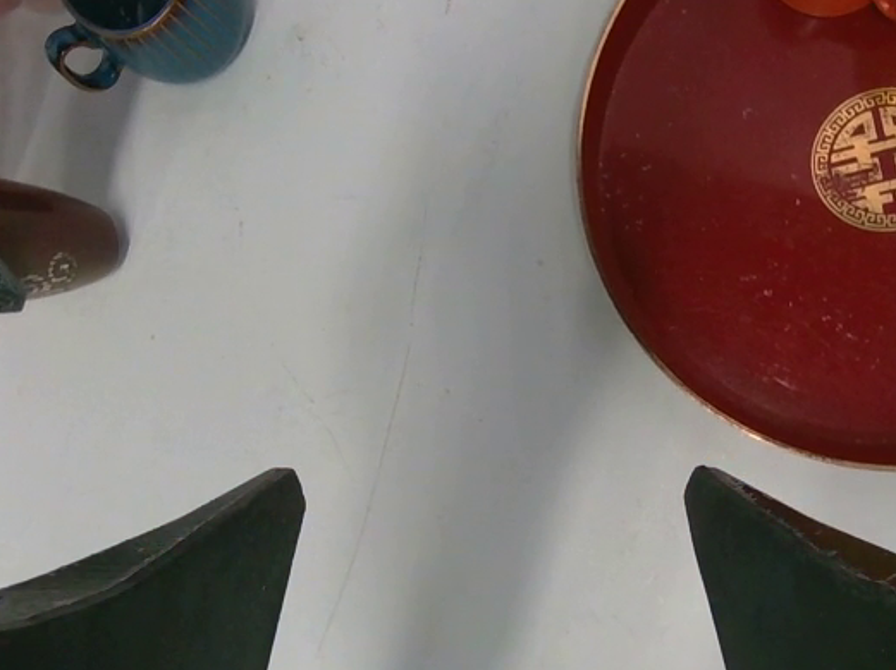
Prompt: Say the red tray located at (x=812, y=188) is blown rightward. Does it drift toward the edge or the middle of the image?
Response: the edge

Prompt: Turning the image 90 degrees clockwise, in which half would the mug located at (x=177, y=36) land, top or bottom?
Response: top

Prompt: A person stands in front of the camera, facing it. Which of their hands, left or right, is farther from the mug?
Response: left

